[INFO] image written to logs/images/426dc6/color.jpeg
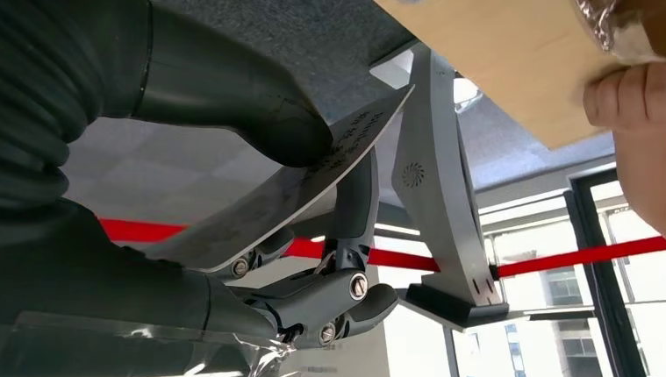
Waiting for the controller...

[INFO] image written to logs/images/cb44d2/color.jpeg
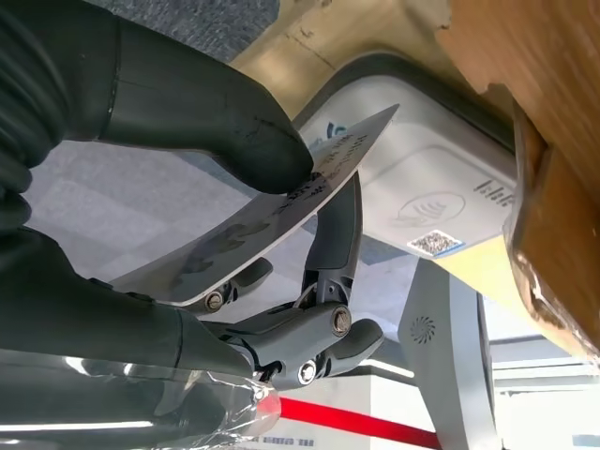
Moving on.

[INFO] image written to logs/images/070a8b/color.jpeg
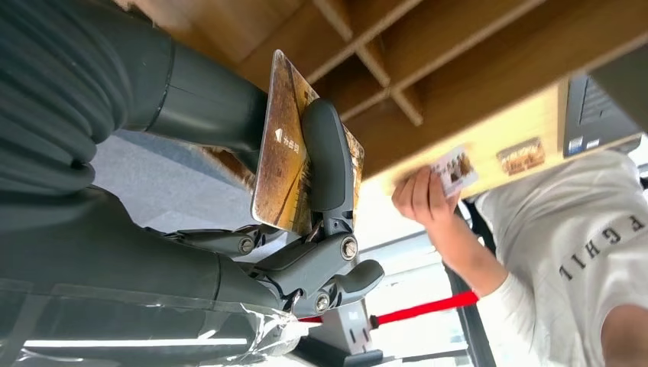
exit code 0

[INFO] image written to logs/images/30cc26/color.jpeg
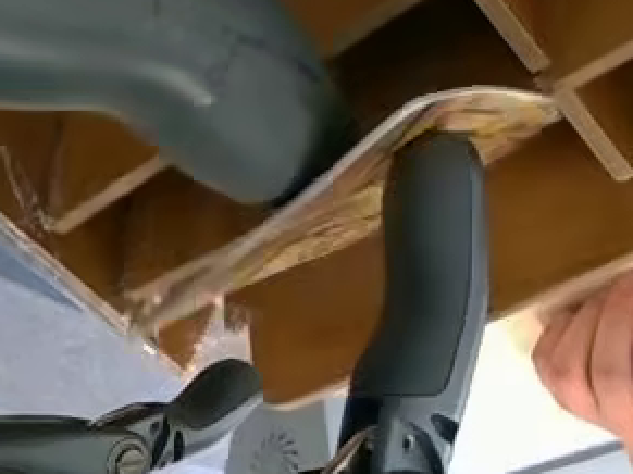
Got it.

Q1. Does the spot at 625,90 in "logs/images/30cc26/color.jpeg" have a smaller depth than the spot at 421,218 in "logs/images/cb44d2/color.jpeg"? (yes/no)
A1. Yes.

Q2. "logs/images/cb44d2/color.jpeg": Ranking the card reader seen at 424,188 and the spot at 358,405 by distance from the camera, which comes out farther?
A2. spot at 358,405

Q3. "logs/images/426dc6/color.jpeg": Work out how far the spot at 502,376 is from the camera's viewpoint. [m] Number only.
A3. 3.49

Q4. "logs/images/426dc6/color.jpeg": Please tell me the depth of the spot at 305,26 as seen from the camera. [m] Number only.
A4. 1.37

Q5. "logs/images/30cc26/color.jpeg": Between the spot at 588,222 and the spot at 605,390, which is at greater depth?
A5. spot at 605,390

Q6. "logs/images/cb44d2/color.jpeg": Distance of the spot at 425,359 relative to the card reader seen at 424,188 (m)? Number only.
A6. 1.20

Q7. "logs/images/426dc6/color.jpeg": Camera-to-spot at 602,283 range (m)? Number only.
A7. 2.95

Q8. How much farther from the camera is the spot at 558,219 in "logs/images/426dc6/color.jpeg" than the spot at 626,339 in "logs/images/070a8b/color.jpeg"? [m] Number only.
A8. 2.94

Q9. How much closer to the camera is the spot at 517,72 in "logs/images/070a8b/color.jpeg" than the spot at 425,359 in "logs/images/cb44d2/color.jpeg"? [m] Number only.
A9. 1.11

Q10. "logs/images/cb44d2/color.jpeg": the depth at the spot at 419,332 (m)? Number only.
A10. 1.30

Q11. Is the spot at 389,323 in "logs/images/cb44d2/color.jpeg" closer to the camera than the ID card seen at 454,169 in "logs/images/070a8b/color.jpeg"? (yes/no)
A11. No.

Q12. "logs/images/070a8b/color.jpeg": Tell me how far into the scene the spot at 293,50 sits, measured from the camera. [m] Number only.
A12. 0.17

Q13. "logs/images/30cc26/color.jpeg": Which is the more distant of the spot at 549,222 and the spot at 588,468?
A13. spot at 588,468

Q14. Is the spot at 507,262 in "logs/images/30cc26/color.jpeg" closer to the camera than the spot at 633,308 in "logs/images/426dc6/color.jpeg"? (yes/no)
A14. Yes.

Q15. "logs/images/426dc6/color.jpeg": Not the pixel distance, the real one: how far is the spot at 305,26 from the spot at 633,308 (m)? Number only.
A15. 3.23

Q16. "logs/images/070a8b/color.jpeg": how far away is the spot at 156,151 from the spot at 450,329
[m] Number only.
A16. 3.30

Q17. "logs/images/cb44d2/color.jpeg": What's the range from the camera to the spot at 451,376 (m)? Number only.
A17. 1.17

